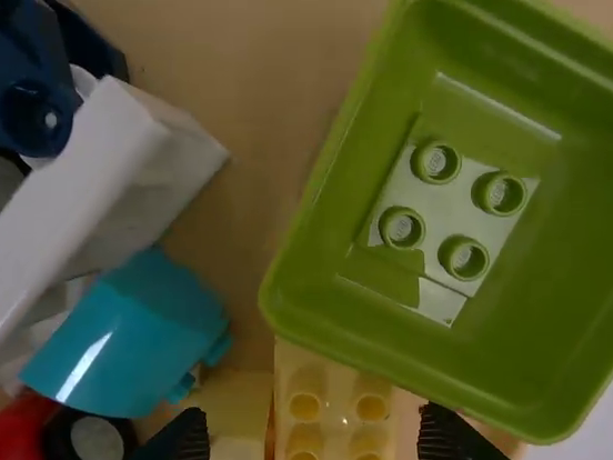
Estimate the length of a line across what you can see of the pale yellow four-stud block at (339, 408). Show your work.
Physical size ≈ 3.0 cm
Opposite edges: (274, 407), (395, 410)
Size in pixels = √((395 - 274)² + (410 - 407)²) = 121 px
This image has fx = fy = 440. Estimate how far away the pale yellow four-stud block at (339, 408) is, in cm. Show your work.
Depth = focal length × physical size / size in pixels = 440 × 3.0 / 121 = 10.9 cm
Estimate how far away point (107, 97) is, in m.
0.07
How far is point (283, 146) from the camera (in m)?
0.12
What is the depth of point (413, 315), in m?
0.10
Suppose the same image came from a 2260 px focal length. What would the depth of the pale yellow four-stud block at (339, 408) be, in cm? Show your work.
Depth = focal length × physical size / size in pixels = 2260 × 3.0 / 121 = 56.0 cm
